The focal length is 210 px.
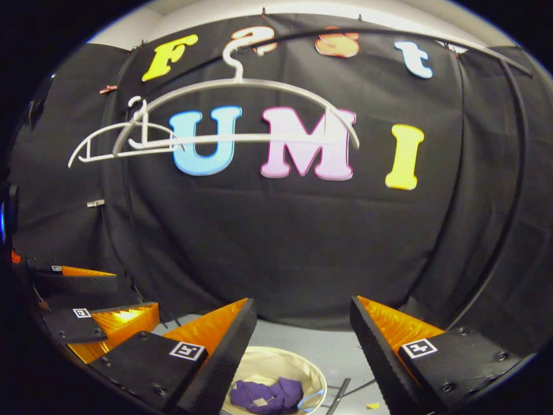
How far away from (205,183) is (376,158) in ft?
2.315

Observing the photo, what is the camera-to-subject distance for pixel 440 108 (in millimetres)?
614

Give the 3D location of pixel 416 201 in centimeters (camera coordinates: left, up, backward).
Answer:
(-63.8, 3.6, -76.9)

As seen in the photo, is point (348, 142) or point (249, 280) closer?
point (348, 142)

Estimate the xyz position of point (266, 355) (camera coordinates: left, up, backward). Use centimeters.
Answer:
(4.5, -48.1, -43.9)

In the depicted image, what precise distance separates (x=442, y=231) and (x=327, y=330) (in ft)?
2.850

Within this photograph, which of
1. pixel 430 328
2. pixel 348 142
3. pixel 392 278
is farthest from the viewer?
pixel 392 278

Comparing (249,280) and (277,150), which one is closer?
(277,150)

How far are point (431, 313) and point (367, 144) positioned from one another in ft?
3.665

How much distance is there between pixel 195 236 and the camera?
34.11 inches

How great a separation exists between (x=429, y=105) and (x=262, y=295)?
4.385 feet

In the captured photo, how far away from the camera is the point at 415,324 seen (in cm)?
8.2

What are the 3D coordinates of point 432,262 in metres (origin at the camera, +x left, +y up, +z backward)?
(-0.858, -0.350, -0.851)

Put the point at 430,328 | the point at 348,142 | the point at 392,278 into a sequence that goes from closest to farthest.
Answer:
1. the point at 430,328
2. the point at 348,142
3. the point at 392,278

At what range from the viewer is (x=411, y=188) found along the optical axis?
75.5 cm

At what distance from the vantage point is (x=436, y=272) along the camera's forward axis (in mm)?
807

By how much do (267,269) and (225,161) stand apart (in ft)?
1.853

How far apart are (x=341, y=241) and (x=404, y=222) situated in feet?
1.070

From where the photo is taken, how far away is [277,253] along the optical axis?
0.862m

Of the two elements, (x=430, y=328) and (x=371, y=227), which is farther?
(x=371, y=227)

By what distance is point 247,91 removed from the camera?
0.692 m

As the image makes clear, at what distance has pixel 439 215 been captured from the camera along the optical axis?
0.782 m

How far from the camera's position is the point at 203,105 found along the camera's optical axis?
712 millimetres
